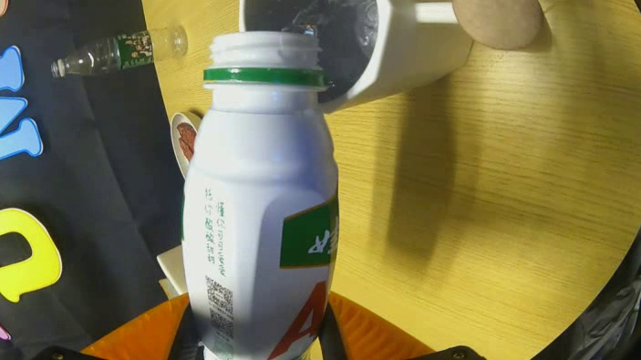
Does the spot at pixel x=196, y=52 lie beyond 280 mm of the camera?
yes
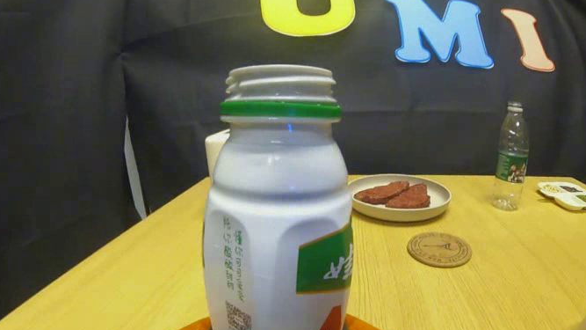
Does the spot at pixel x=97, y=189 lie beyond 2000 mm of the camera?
no
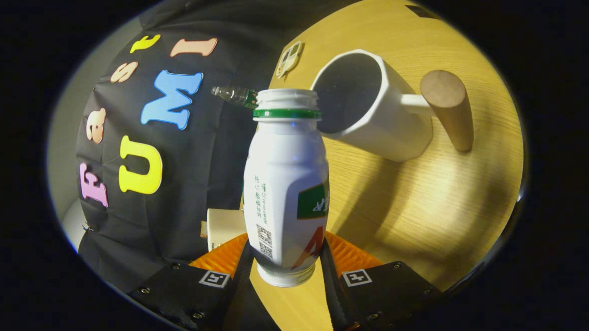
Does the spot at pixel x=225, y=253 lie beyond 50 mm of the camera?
yes
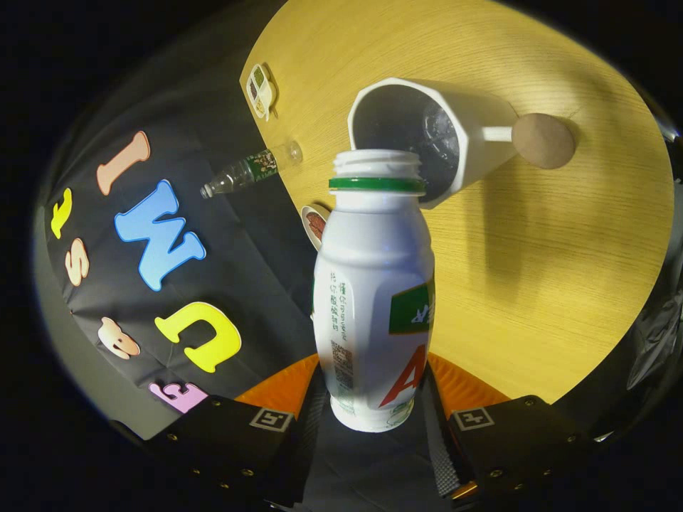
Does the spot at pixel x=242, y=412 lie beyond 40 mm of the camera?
yes
